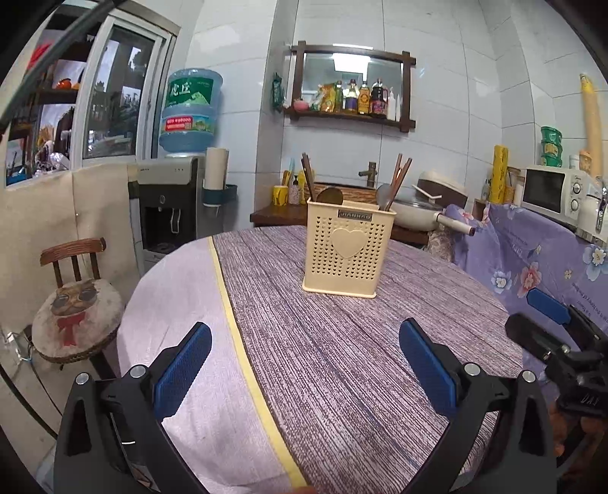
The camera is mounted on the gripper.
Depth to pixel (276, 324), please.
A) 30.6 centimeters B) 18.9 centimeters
A)
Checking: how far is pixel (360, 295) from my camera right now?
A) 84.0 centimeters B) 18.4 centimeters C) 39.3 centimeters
C)
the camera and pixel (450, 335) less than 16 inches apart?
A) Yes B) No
A)
